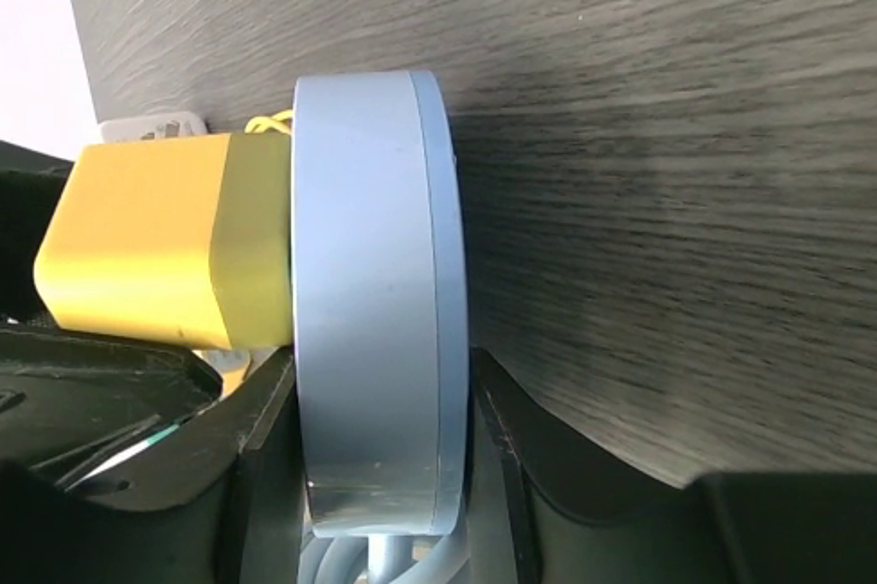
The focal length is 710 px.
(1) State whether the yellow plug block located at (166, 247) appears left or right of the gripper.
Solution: left
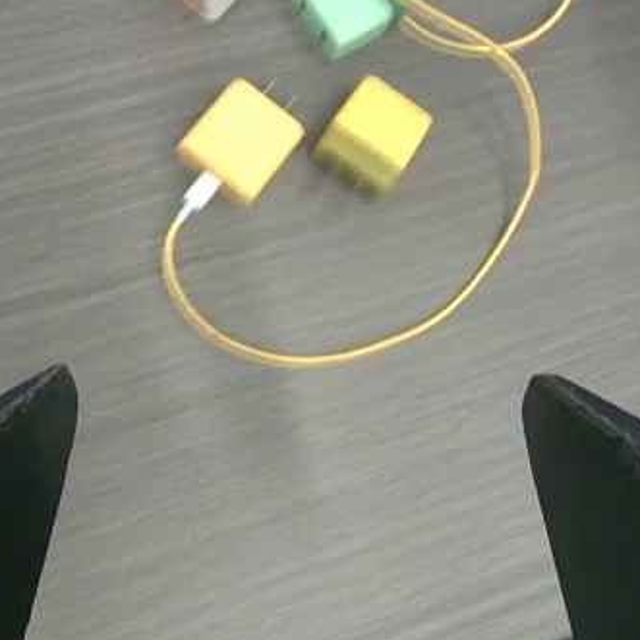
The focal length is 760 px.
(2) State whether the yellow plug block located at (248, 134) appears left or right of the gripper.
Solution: left
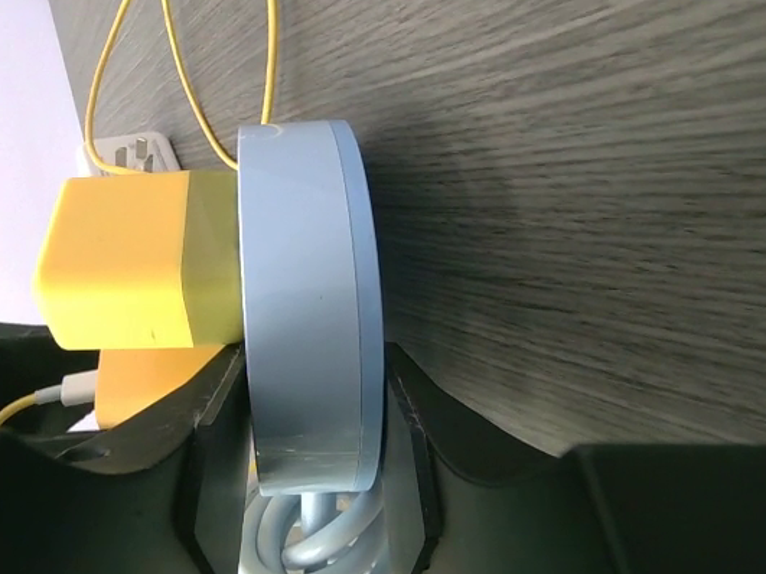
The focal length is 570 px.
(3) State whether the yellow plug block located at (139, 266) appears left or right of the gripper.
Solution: left
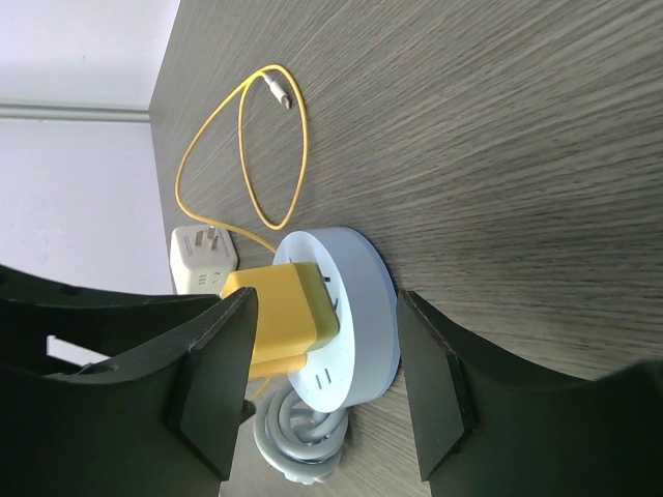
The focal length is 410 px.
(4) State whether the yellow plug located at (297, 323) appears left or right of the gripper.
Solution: left
